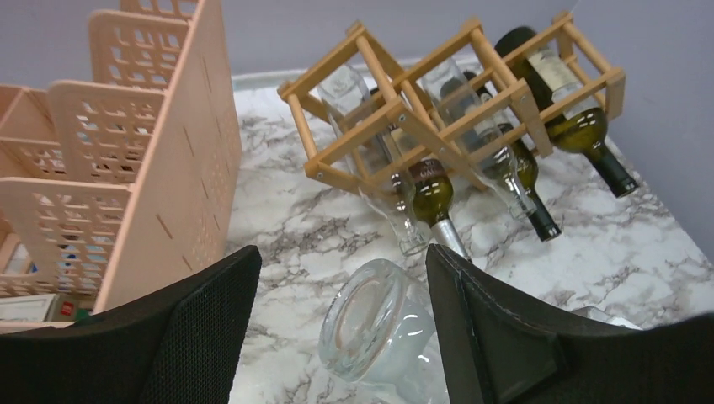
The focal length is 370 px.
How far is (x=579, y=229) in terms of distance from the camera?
61.5 cm

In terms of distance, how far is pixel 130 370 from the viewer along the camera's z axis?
6.3cm

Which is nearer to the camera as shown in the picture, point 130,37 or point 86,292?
point 130,37

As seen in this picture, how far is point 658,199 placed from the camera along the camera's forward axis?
68.7 centimetres

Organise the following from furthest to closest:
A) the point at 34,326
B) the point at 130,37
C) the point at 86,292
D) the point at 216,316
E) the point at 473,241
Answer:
the point at 473,241
the point at 86,292
the point at 130,37
the point at 34,326
the point at 216,316

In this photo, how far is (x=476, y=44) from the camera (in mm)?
439

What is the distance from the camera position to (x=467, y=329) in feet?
0.322

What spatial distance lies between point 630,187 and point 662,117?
0.357 m

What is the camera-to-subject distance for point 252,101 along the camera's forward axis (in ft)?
2.052

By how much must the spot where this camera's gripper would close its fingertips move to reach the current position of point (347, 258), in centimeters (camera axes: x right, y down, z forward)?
(-1.1, 5.5, 36.4)

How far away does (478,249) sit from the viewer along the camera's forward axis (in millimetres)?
559

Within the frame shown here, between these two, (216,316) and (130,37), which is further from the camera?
(130,37)

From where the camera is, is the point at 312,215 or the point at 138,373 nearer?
the point at 138,373

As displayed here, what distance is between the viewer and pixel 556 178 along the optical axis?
2.176ft

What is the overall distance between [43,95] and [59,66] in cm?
10.2

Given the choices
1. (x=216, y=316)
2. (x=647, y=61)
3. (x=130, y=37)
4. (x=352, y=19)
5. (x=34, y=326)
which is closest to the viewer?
(x=216, y=316)

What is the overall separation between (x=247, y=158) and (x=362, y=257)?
23.7cm

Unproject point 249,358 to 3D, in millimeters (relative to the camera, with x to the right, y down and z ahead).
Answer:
(-131, 180, 429)

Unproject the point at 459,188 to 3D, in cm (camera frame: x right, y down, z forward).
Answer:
(16.6, -2.9, 61.1)

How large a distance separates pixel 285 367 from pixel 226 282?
1.202 feet

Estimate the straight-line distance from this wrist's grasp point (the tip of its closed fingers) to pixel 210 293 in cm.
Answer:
6.1

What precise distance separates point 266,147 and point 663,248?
2.295 feet

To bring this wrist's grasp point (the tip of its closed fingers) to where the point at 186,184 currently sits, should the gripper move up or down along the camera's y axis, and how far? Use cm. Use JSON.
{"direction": "up", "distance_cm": 3.7}

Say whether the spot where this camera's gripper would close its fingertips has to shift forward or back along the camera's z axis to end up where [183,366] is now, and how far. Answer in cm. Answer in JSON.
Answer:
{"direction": "back", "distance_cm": 6.6}

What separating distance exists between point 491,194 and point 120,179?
0.523 meters

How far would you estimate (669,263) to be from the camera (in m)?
0.614

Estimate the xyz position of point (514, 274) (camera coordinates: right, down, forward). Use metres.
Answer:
(0.232, 0.103, 0.549)
